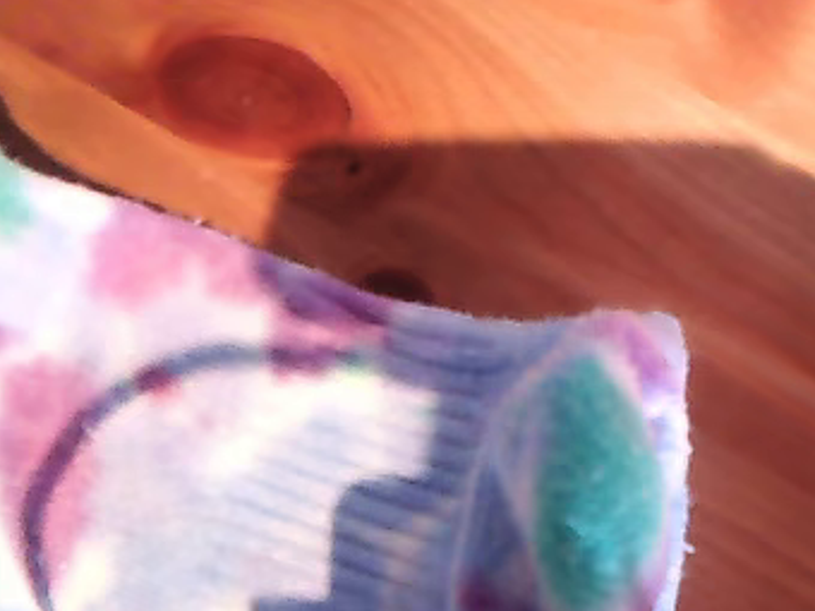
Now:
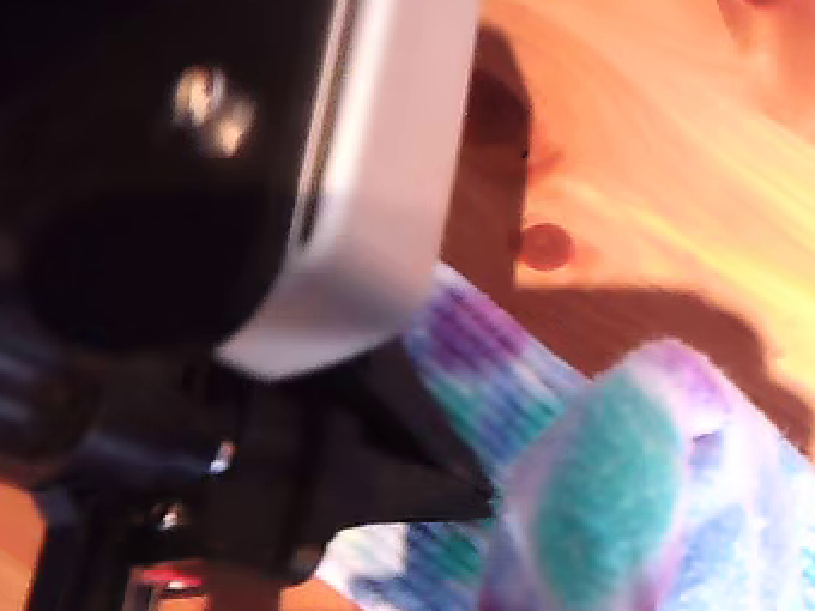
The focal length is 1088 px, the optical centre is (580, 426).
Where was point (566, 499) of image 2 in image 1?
moved
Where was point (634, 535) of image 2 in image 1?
moved
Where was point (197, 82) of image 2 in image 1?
out of view
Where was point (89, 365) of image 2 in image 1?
out of view
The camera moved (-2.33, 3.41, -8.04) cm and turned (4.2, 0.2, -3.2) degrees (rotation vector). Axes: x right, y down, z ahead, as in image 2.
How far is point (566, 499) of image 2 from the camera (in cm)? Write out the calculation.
In image 1: it moved, so can't triangulate
Depth by eye ≈ 12.2 cm
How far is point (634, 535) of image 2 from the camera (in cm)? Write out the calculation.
In image 1: it moved, so can't triangulate
Depth by eye ≈ 11.7 cm
